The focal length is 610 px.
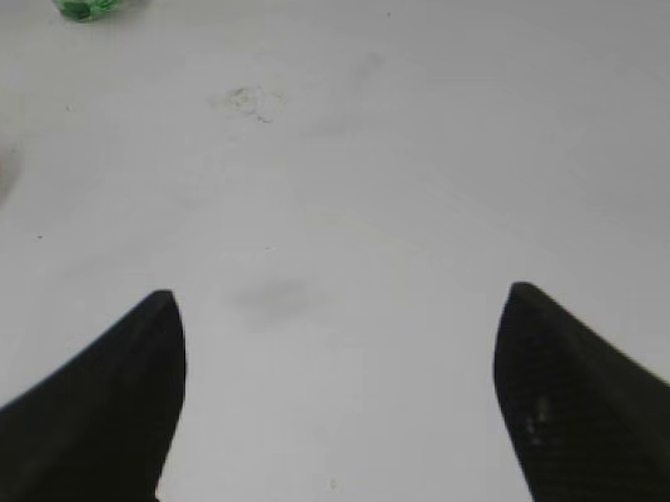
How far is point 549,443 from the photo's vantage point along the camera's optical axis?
4.00 inches

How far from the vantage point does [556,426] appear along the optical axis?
0.099 m

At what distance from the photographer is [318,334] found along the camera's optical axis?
1.191 ft

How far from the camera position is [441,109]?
460mm

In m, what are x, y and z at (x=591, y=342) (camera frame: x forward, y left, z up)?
(0.098, -0.040, -0.014)

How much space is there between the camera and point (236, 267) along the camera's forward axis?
394 millimetres

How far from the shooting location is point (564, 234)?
1.269ft

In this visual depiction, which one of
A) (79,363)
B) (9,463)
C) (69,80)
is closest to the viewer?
(9,463)

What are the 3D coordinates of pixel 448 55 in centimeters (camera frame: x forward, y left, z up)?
(49.5, -9.4, 16.1)

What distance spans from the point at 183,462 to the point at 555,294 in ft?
0.745

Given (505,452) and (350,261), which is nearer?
(505,452)

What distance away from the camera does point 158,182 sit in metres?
0.441

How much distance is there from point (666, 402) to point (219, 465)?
0.925 ft

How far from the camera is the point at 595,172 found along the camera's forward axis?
0.413 m

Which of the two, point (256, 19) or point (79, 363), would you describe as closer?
point (79, 363)

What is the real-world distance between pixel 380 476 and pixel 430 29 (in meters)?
0.367

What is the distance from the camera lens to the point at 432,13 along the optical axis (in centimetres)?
52.8

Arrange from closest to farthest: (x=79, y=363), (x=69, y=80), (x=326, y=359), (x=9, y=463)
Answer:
(x=9, y=463)
(x=79, y=363)
(x=326, y=359)
(x=69, y=80)

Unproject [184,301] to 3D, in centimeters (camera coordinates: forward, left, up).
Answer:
(38.4, 9.2, -3.1)

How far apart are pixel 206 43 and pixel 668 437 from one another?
1.718 ft

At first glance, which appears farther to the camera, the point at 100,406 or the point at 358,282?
the point at 358,282

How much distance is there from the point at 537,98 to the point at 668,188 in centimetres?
11.5

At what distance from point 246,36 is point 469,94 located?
0.204 metres
